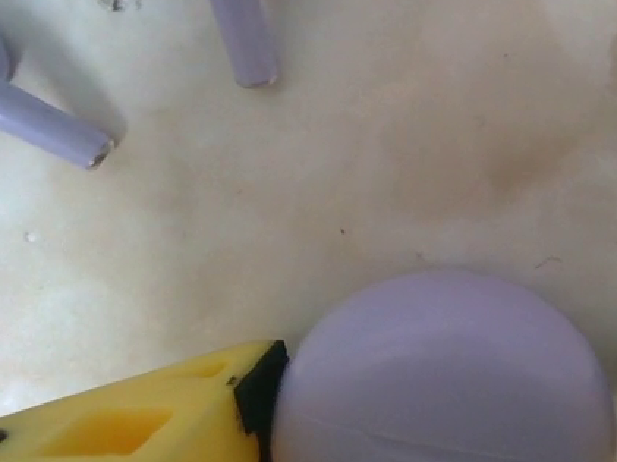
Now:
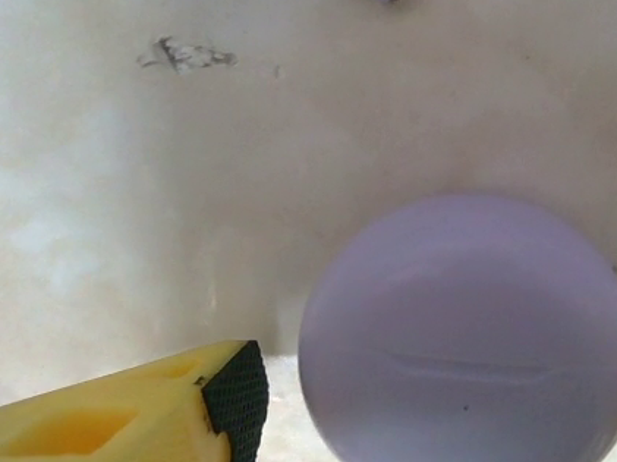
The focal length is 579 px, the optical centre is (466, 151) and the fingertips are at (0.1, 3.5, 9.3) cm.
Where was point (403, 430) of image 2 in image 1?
out of view
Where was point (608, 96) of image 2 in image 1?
[324, 214]
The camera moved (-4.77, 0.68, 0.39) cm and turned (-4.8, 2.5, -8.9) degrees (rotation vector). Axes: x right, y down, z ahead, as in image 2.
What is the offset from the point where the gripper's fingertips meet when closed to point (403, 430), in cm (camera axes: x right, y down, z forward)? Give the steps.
In image 1: out of view, so can't triangulate
Estimated depth ≈ 8.1 cm
Right of the camera = (x − centre x) × depth ÷ focal length = (403 − 466) × 8.1 ÷ 579 = -0.9 cm
Down from the camera = (y − centre y) × depth ÷ focal length = (430 − 151) × 8.1 ÷ 579 = 3.9 cm
Offset = (right, down, depth) − fingertips = (-0.9, 3.9, 8.1) − (0.1, 3.5, 9.3) = (-1.0, 0.4, -1.2) cm
Between the fingers? yes
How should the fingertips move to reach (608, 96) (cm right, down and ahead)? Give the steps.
In image 1: (324, 214)
Lens distortion: small
Corrected for the turn = (324, 214) rotated by (4.8, -2.5, 8.9) degrees = (293, 141)
Shift in x = 293 − 608 = -315 px
Pixels from centre = 293 − 466 = -173 px
Depth = (focal length × move right − pixels from centre × move ahead) ÷ shift = (579 × (-4.77) − (-173) × 0.39) ÷ (-315) = (-2761.83 − (-67.47)) ÷ (-315) = -2694.36 ÷ (-315) = 8.6 cm
Right of the camera = (x − centre x) × depth ÷ focal length = (608 − 466) × 8.6 ÷ 579 = 2.1 cm
Down from the camera = (y − centre y) × depth ÷ focal length = (96 − 151) × 8.6 ÷ 579 = -0.8 cm
Offset = (right, down, depth) − fingertips = (2.1, -0.8, 8.6) − (0.1, 3.5, 9.3) = (2.0, -4.3, -0.7) cm
Between the fingers? no
